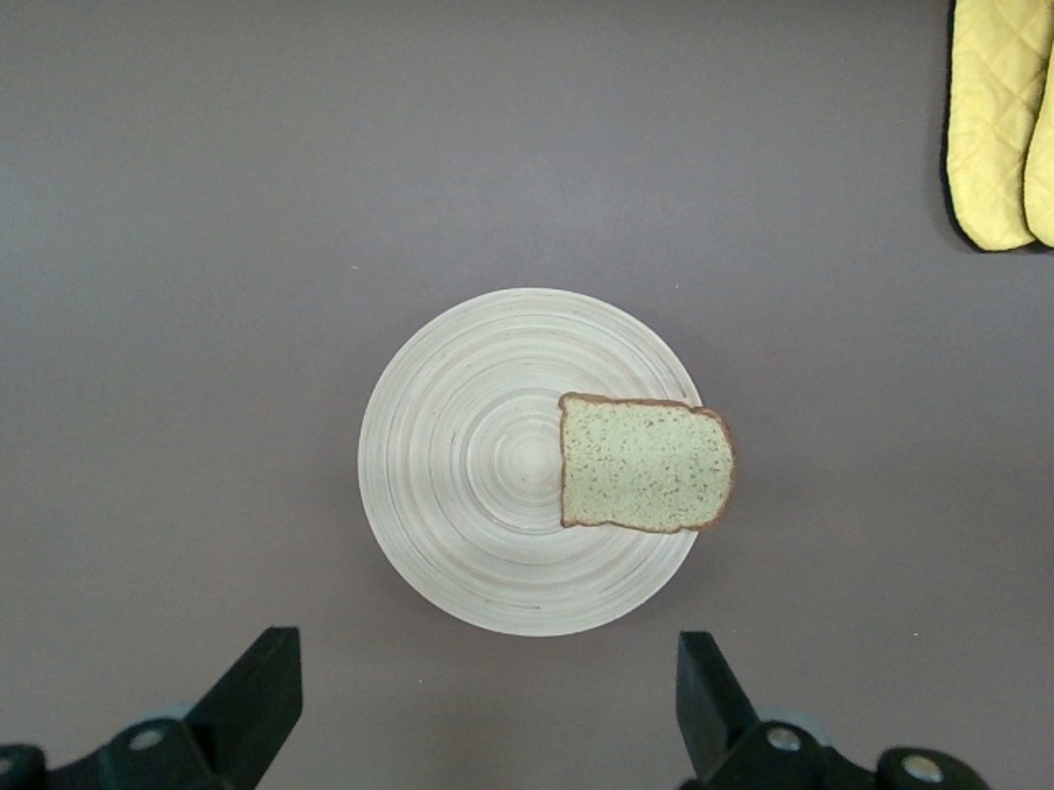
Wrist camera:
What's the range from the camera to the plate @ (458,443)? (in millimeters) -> 562
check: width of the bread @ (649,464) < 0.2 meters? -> Yes
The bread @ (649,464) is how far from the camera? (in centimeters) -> 52.0
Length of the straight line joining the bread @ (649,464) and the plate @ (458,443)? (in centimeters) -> 16.6
